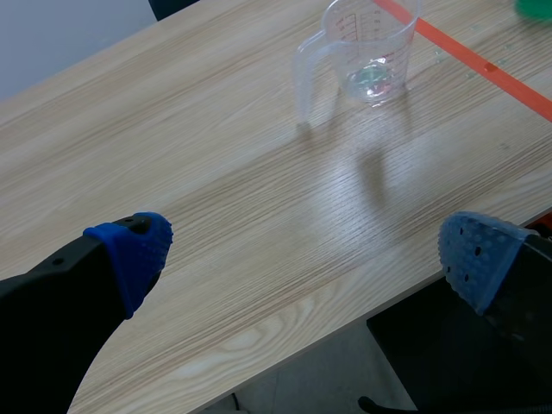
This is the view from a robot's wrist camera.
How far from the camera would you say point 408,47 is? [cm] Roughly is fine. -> Approximately 33 centimetres
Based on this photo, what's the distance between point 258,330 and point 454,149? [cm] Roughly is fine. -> Approximately 25 centimetres
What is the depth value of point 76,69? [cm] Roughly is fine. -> Approximately 57 centimetres
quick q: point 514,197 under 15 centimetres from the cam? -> No
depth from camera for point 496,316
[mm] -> Approximately 89 millimetres
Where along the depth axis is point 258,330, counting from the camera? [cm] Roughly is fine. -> Approximately 28 centimetres
